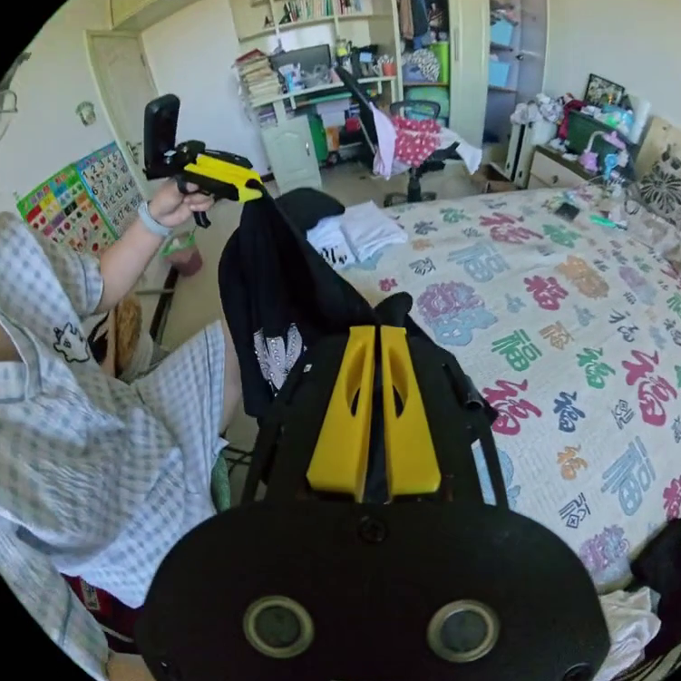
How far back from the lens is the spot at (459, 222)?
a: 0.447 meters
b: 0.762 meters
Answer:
b: 0.762 meters
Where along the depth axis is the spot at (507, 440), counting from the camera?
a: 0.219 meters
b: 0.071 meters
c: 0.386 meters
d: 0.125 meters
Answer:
c: 0.386 meters
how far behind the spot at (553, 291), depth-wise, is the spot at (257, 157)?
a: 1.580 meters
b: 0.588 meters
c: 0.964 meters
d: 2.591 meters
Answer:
a: 1.580 meters
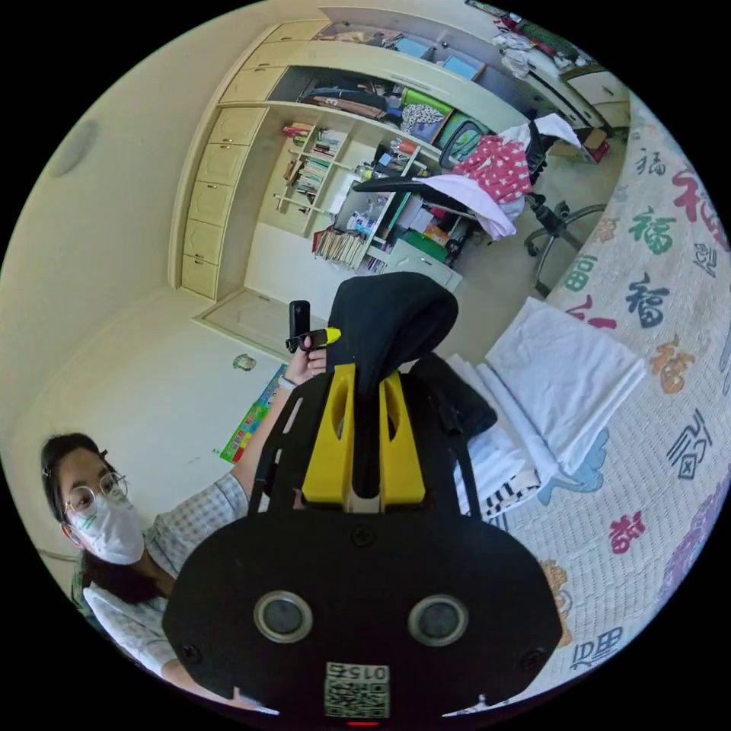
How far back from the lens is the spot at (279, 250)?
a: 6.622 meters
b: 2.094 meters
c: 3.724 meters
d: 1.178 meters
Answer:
b: 2.094 meters
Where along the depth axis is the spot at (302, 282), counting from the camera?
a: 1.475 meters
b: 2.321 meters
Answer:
b: 2.321 meters
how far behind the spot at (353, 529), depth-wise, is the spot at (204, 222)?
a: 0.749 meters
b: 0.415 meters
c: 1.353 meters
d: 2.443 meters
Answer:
c: 1.353 meters
